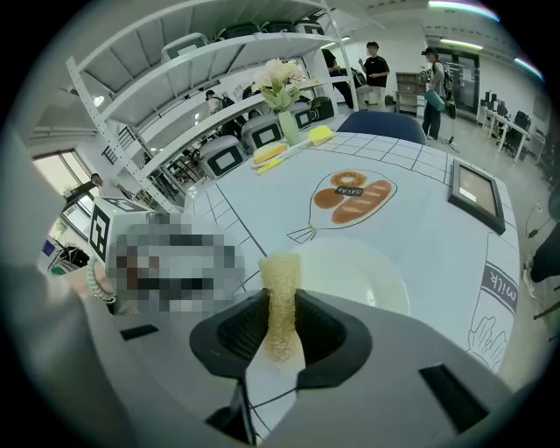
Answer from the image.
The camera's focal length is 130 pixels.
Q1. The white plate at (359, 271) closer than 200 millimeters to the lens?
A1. yes

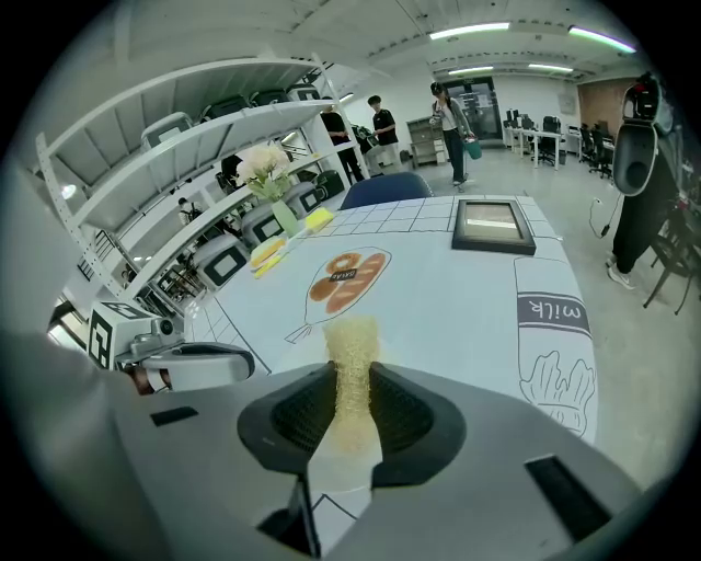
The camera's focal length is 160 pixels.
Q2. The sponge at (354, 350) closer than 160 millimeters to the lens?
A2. yes

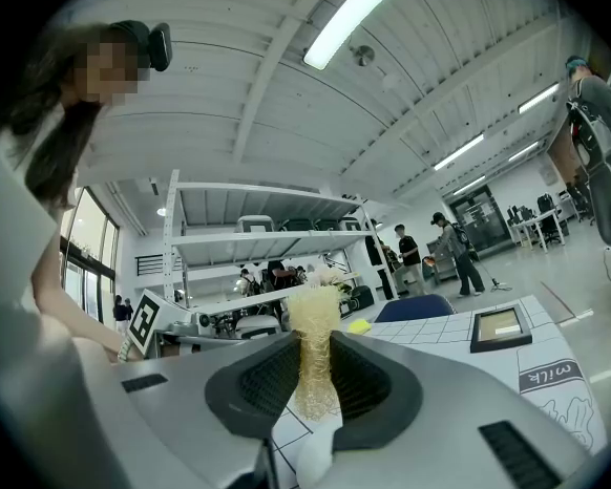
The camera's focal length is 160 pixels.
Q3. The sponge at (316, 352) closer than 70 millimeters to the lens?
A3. no

